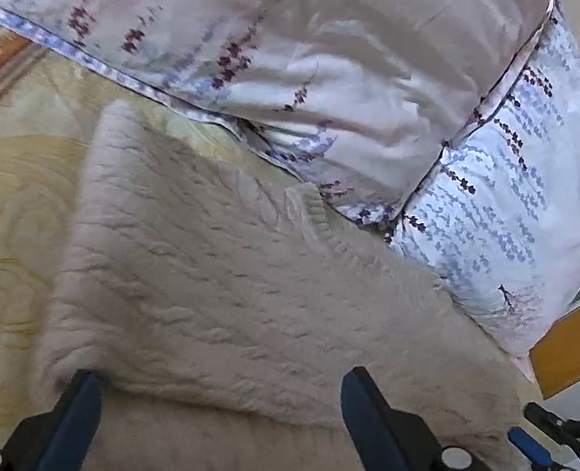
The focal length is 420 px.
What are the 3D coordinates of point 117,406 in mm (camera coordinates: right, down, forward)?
(-58, 58, 126)

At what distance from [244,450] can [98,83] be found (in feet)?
0.776

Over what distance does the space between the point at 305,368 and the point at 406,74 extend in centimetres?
24.8

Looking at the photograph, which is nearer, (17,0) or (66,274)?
(66,274)

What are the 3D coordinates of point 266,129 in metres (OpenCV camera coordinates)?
(-0.016, -0.082, 0.317)

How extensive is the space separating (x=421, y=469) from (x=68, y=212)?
0.166 meters

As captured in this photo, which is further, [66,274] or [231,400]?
[231,400]

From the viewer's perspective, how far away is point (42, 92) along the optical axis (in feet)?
0.659

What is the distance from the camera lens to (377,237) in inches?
16.29

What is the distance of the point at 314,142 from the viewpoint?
12.47 inches

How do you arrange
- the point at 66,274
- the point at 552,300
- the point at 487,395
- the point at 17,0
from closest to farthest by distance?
the point at 66,274, the point at 17,0, the point at 487,395, the point at 552,300

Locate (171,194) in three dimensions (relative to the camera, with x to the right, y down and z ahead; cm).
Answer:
(-5.8, -2.1, 20.2)

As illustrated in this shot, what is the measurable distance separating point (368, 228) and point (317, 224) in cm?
10.3

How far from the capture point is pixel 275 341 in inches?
8.14

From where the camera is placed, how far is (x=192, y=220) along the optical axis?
0.208 m

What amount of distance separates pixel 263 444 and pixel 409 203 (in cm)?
31.2

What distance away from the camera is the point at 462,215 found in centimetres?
40.4

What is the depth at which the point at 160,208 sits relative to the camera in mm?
188

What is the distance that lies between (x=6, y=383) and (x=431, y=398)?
0.951 feet

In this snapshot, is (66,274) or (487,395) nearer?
(66,274)

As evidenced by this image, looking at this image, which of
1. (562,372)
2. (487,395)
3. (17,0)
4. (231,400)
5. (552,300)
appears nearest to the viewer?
(231,400)

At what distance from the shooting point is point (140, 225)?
172 mm

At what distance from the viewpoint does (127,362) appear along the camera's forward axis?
13.1 cm
